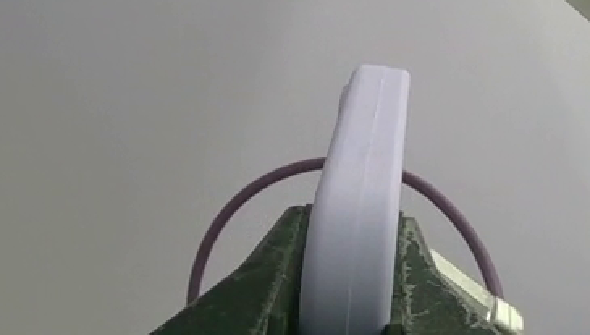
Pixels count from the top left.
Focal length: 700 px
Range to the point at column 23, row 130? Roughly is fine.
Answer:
about 92 cm
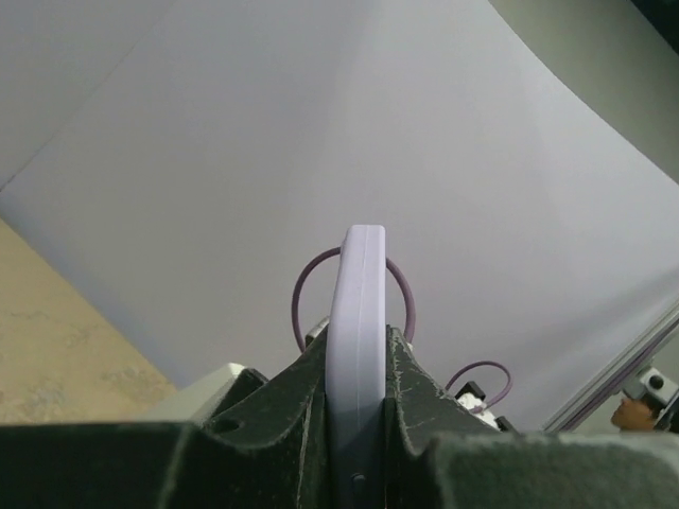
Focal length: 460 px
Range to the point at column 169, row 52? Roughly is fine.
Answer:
about 86 cm
